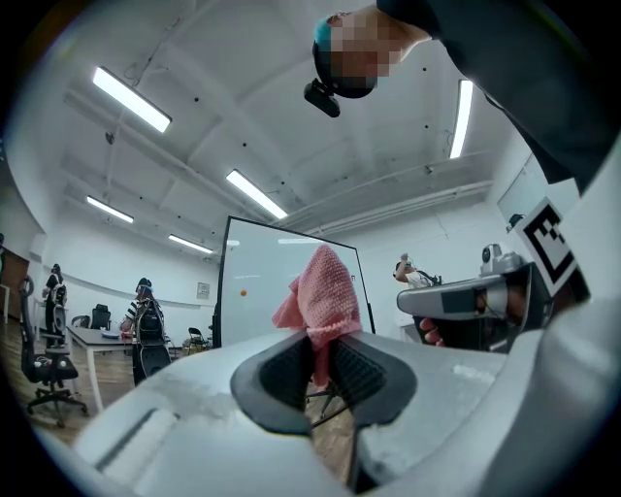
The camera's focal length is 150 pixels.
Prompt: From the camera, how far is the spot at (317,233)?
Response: 11.9 ft

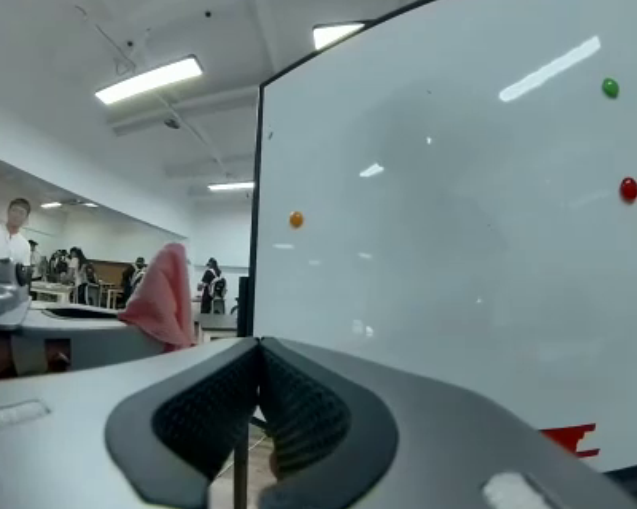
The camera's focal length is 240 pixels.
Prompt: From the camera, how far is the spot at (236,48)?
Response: 6.5 ft

